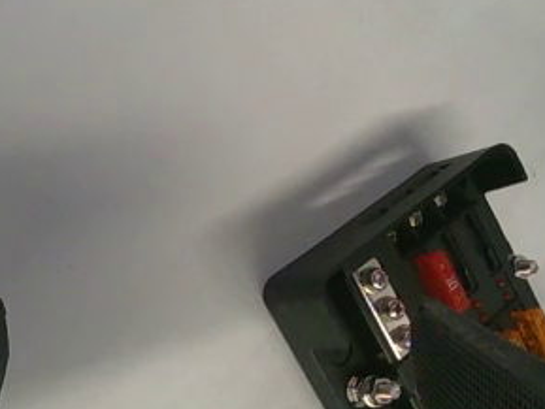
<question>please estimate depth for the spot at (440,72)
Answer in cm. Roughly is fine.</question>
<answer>27</answer>
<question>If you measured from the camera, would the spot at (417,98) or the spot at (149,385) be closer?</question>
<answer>spot at (149,385)</answer>
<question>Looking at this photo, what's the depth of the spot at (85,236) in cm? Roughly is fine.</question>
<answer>20</answer>
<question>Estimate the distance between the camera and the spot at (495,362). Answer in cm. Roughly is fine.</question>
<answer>11</answer>
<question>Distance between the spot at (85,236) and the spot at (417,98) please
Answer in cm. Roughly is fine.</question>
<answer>13</answer>
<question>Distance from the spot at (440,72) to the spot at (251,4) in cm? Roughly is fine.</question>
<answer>8</answer>
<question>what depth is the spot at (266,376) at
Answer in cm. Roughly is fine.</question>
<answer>22</answer>
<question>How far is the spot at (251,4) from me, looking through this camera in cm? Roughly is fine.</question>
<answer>24</answer>
